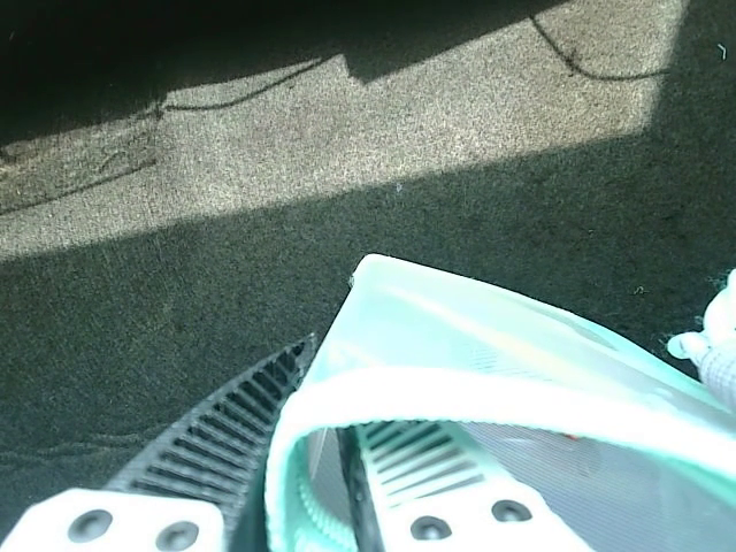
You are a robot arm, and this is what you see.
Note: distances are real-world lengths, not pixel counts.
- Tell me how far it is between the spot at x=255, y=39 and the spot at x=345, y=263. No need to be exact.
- 5 in
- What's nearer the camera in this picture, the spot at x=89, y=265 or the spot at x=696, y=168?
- the spot at x=696, y=168
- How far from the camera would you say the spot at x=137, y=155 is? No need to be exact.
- 11 in
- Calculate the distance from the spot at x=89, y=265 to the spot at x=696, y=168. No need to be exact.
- 13 in
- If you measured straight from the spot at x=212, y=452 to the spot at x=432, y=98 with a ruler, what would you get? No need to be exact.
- 9 in
